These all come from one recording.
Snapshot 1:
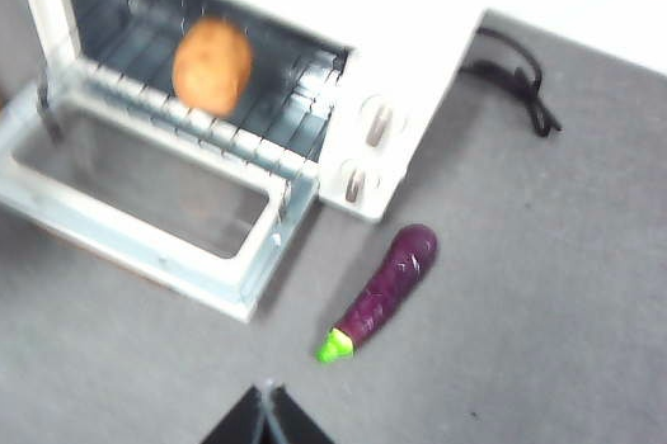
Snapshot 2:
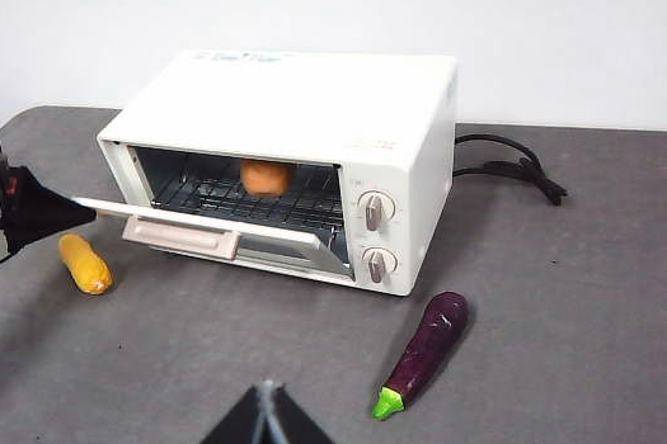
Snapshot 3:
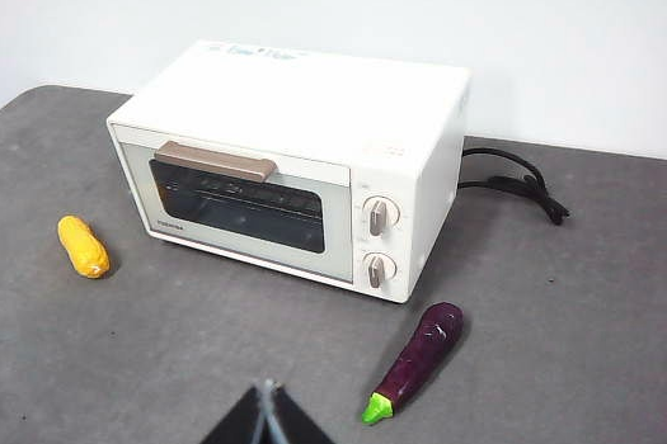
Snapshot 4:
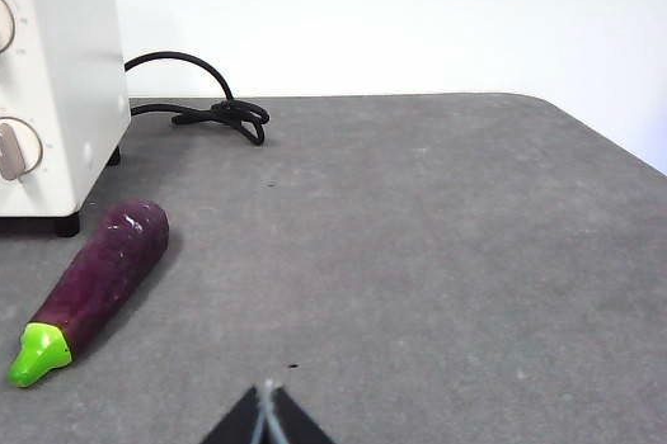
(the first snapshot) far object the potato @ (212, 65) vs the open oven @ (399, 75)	The potato
